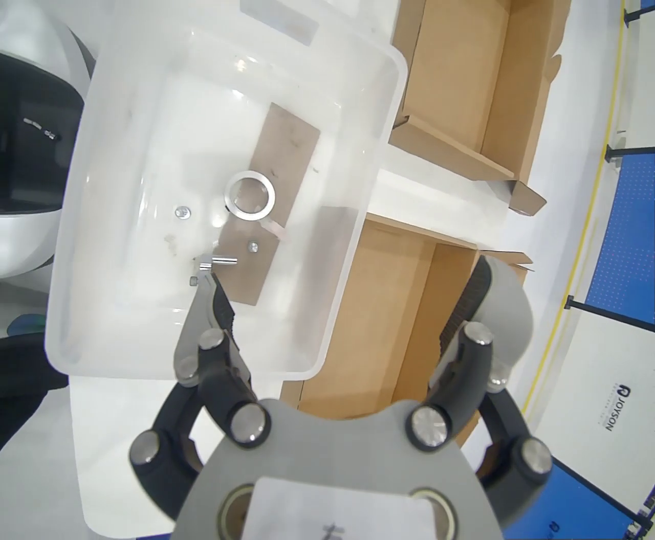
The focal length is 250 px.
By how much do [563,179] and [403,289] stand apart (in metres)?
2.425

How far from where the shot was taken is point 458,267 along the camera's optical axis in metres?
0.361

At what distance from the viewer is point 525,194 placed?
39.4 cm

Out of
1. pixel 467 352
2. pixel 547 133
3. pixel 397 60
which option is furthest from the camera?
pixel 547 133

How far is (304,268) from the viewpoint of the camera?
29.9cm

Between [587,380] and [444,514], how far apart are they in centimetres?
330.0

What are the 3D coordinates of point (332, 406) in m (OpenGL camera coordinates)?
(-0.009, -0.224, -0.366)

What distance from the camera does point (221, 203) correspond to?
247mm

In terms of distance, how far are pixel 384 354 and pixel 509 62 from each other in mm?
502

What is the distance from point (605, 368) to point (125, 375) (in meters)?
3.293

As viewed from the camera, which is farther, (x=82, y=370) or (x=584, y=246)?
(x=584, y=246)

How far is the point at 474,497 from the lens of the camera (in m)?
0.047

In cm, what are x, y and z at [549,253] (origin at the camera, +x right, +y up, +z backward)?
(180.7, 4.7, -207.3)

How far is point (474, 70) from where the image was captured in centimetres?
35.7

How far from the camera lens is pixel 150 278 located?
231 mm

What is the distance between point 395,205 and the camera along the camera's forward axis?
34.7 centimetres

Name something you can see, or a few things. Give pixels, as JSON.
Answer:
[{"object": "clear tray", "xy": [334, 191]}]
